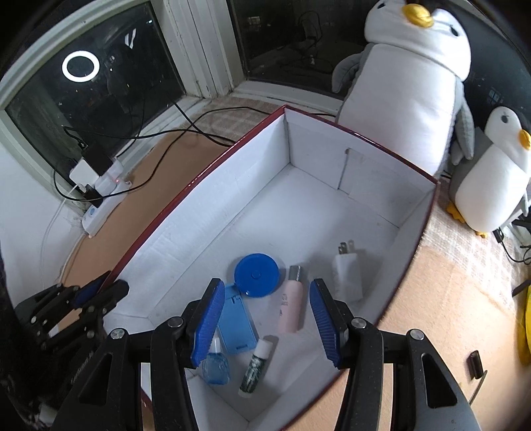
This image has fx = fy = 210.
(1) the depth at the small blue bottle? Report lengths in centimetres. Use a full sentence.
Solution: Seen from the camera, the small blue bottle lies at a depth of 17.1 centimeters.
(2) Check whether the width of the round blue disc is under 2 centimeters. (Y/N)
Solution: N
